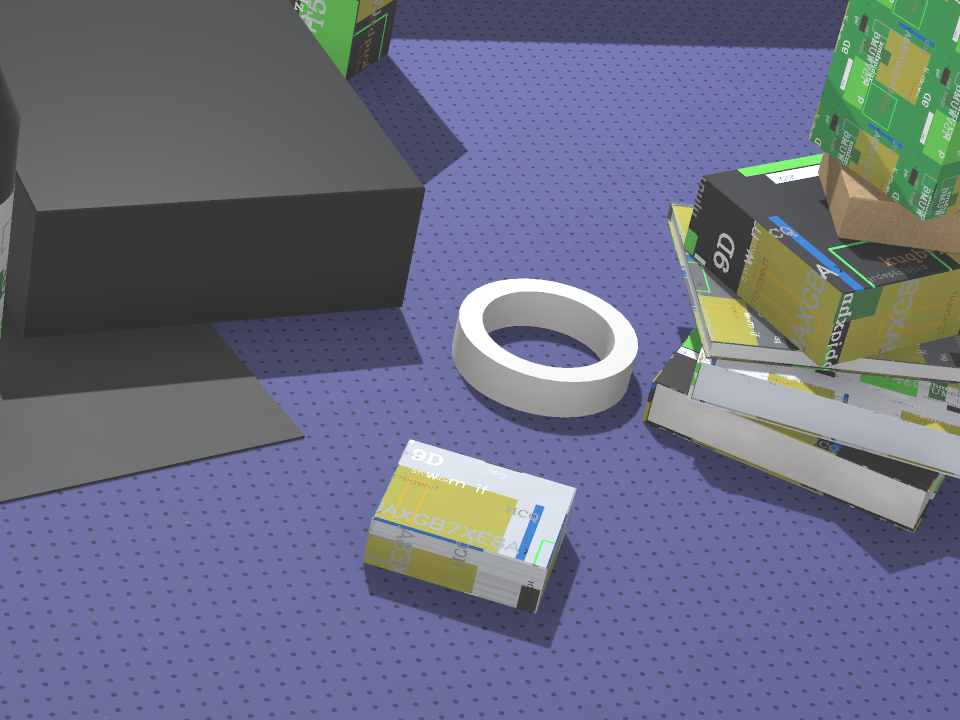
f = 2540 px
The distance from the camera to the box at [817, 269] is 1.35 meters.
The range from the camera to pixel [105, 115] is 1.41 meters.
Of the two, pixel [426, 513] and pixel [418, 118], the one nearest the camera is pixel [426, 513].
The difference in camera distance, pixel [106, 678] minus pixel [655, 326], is -0.34 meters.
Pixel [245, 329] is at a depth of 1.41 meters.
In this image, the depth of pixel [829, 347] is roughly 1.36 meters.
